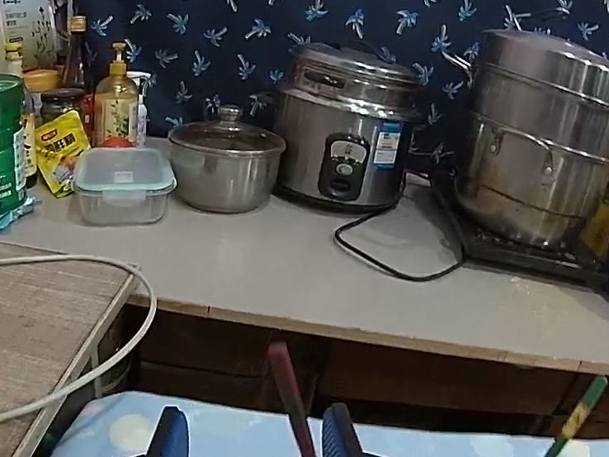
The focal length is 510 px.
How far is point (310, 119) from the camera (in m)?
0.772
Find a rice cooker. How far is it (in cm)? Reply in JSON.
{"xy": [345, 116], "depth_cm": 75.0}
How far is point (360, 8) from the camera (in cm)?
89.7
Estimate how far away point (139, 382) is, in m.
0.781
